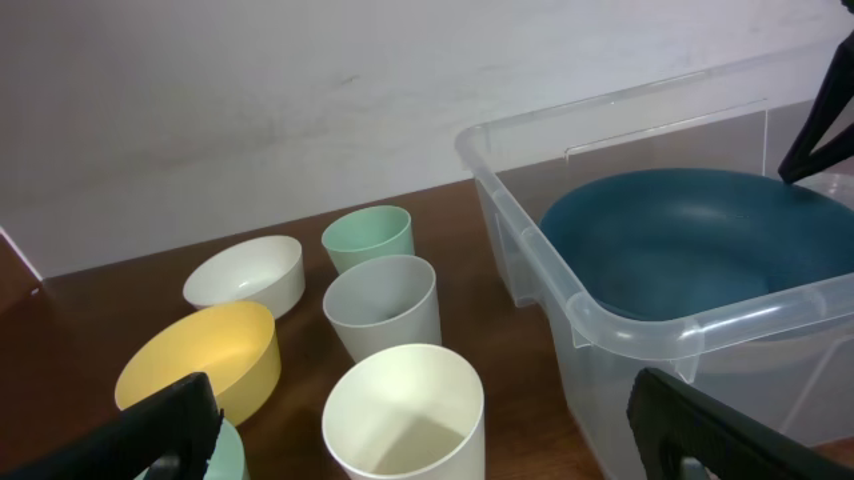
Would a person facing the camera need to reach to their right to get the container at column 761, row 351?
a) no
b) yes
a
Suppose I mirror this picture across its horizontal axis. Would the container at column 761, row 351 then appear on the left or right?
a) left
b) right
b
